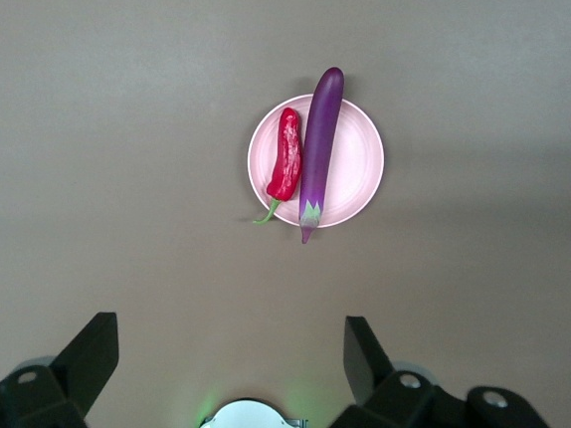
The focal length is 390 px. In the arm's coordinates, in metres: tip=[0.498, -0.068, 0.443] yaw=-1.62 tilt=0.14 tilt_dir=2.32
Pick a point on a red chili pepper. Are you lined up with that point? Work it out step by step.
Red chili pepper: at (286, 171)
Going straight down, the gripper lands at: (275, 183)
Offset right in the picture ≈ 0.017 m
Offset up in the picture ≈ 0.018 m
Picture right, in the arm's axes = (cos(yaw), sin(yaw)) = (cos(-1.62), sin(-1.62)) = (-0.049, -0.999)
Picture up, in the arm's axes = (-sin(yaw), cos(yaw)) = (0.999, -0.049)
Move = offset right × picture right + offset up × picture up = 0.017 × (-0.049, -0.999) + 0.018 × (0.999, -0.049) = (0.017, -0.018) m
Target = tip + move = (0.498, -0.068) + (0.017, -0.018) = (0.515, -0.086) m
Distance to move = √(0.017² + (-0.018)²) = 0.025 m
Lined up (within 0.02 m)? 0.025 ≥ 0.02, so no
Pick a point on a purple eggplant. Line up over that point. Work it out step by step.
Purple eggplant: at (328, 92)
Going straight down, the gripper lands at: (275, 183)
Offset right in the picture ≈ 0.073 m
Offset up in the picture ≈ 0.126 m
Picture right, in the arm's axes = (cos(yaw), sin(yaw)) = (cos(-1.62), sin(-1.62)) = (-0.049, -0.999)
Picture up, in the arm's axes = (-sin(yaw), cos(yaw)) = (0.999, -0.049)
Move = offset right × picture right + offset up × picture up = 0.073 × (-0.049, -0.999) + 0.126 × (0.999, -0.049) = (0.122, -0.079) m
Target = tip + move = (0.498, -0.068) + (0.122, -0.079) = (0.620, -0.147) m
Distance to move = √(0.122² + (-0.079)²) = 0.145 m
Lined up before moving (within 0.02 m)? 0.145 ≥ 0.02, so no
